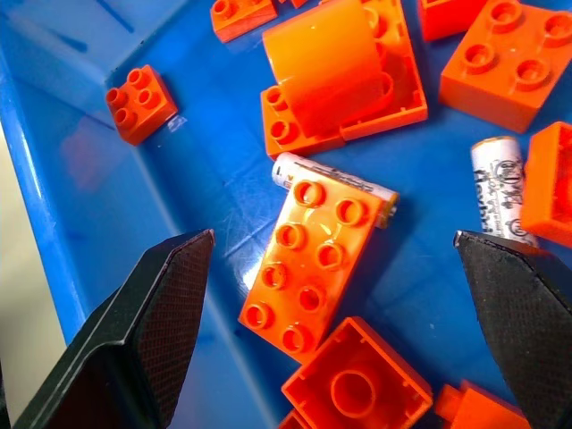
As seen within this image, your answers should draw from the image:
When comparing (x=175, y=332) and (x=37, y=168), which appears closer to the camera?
(x=175, y=332)

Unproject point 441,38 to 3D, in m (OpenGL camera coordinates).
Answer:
(0.063, 0.069, -0.137)

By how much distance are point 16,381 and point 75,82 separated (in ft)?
0.508

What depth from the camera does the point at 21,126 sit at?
134 mm

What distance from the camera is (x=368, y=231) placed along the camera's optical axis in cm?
11.5

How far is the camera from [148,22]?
20.0cm

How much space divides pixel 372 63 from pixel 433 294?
7.8 cm

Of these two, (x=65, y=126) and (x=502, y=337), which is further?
(x=65, y=126)

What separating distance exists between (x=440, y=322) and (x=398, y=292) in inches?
0.62

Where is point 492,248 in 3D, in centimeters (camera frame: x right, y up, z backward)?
(5.1, -0.8, -8.4)

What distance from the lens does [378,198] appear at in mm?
115

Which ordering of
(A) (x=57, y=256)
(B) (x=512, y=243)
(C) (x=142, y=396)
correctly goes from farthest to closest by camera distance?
(A) (x=57, y=256) > (B) (x=512, y=243) > (C) (x=142, y=396)

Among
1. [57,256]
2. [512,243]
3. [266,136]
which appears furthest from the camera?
[266,136]

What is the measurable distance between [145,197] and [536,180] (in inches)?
5.98

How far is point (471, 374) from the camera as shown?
0.108 meters

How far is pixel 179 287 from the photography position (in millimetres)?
75

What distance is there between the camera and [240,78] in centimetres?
17.3

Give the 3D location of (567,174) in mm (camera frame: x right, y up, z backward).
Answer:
(84, 11, -102)

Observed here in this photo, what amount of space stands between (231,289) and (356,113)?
86mm

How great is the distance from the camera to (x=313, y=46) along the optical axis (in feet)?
0.358

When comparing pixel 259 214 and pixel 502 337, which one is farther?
pixel 259 214

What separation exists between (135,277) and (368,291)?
3.27 inches

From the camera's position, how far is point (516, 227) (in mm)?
107
